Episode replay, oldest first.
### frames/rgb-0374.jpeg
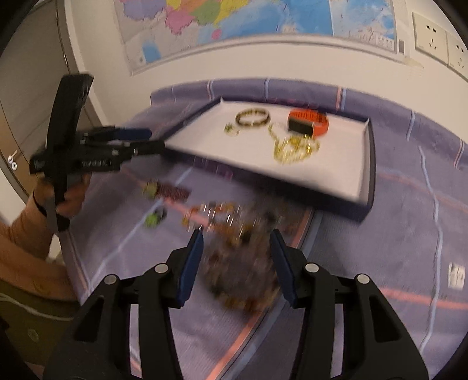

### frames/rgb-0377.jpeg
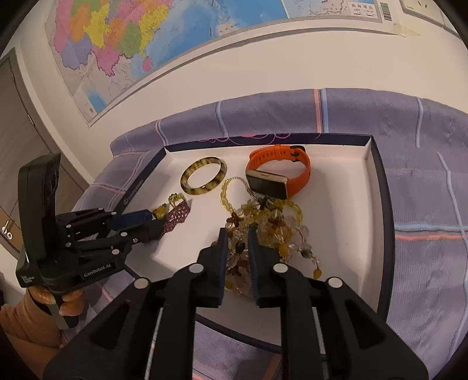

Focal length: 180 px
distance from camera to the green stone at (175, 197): 21.6 cm
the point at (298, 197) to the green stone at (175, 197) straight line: 14.5 cm
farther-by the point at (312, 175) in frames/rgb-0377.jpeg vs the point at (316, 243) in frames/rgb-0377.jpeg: 4.4 cm
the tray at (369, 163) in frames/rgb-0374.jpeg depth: 16.6 cm
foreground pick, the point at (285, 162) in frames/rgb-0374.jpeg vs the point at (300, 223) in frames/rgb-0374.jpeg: the point at (300, 223) in frames/rgb-0374.jpeg
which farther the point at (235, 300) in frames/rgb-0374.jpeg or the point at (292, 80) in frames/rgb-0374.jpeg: the point at (292, 80) in frames/rgb-0374.jpeg
